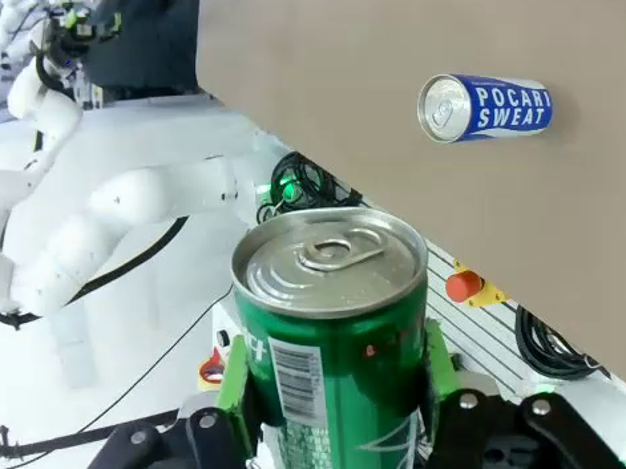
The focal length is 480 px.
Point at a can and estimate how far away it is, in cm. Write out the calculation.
Pixel: (330, 281)
Edge pixels: (247, 358), (421, 358)
Size in pixels = 421 − 247 = 174 px
Physical size ≈ 4.5 cm
Distance = focal length × physical size / size in pixels = 480 × 4.5 / 174 = 12.4 cm
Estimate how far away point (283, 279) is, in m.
0.114
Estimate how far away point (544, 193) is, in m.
0.438
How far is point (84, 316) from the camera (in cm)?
196.3
